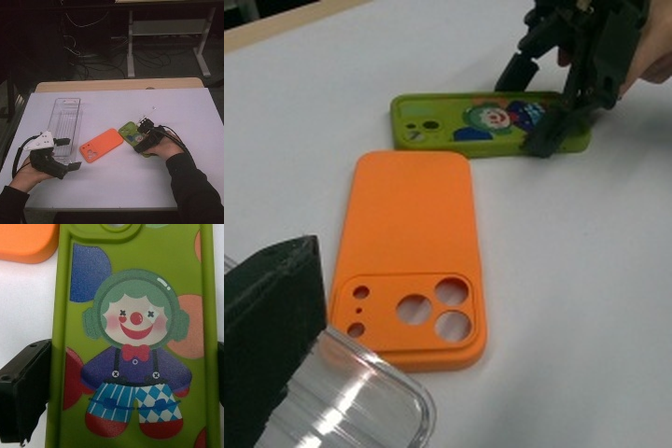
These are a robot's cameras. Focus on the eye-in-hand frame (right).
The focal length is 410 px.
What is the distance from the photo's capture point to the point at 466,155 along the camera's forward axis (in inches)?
11.69

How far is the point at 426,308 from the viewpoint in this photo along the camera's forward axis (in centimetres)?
19.9

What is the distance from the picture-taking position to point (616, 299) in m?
0.219

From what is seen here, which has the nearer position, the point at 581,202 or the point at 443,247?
the point at 443,247

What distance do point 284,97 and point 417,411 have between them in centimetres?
28.1

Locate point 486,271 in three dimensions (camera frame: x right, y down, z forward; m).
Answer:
(0.022, 0.027, 0.230)

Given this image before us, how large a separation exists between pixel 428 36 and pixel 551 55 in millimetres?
136

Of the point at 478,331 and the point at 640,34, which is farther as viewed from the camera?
the point at 640,34

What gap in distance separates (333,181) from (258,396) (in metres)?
0.222

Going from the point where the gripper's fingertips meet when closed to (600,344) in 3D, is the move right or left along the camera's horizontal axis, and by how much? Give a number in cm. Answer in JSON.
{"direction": "right", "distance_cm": 5.8}

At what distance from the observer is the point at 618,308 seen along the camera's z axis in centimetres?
21.5

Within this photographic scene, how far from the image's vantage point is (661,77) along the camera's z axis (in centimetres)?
30.4

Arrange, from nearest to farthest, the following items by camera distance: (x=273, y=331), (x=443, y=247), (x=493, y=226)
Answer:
(x=273, y=331), (x=443, y=247), (x=493, y=226)

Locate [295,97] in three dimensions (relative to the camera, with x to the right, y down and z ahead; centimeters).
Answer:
(-12.5, -10.5, 35.0)

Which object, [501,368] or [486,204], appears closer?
[501,368]

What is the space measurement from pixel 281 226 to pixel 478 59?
272mm

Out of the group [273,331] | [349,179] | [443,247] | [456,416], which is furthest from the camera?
[349,179]

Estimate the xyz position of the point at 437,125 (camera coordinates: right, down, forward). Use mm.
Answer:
(-7, -75, 311)

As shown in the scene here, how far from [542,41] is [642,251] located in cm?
17.9

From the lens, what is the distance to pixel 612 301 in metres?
0.218

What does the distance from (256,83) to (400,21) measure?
0.190 metres

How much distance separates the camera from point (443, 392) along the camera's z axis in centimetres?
18.3

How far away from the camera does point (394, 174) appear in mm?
267

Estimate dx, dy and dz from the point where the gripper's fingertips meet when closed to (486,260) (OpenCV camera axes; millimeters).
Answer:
(3, 14, 123)

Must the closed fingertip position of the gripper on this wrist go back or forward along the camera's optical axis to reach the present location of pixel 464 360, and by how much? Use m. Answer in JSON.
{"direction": "forward", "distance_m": 0.070}

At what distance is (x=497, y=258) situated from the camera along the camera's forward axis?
237mm

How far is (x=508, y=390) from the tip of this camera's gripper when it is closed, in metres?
0.100
